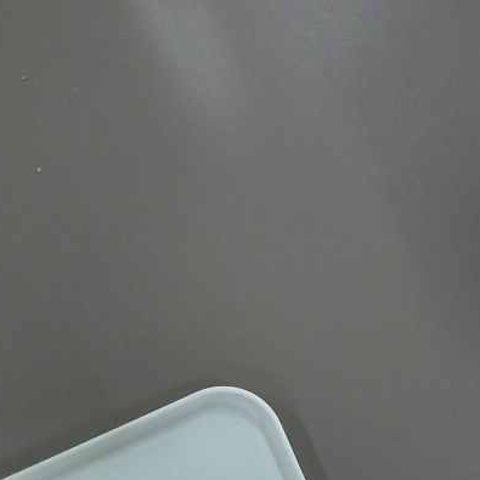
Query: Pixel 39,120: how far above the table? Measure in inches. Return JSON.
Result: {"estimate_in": 0.0}
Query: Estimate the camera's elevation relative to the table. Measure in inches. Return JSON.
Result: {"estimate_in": 13.0}
